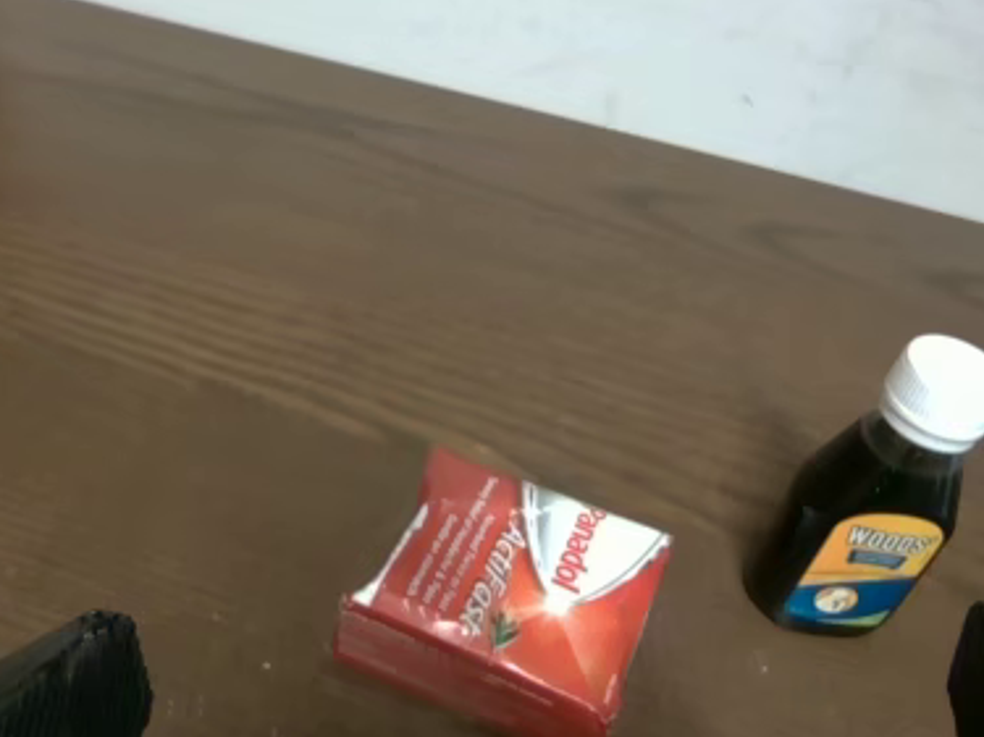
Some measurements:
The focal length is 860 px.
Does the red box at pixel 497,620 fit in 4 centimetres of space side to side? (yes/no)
No.
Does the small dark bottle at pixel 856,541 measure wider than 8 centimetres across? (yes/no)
No.
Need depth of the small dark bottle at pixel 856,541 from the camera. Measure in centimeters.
About 26.6 centimetres.
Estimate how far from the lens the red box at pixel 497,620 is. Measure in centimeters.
About 24.4 centimetres.
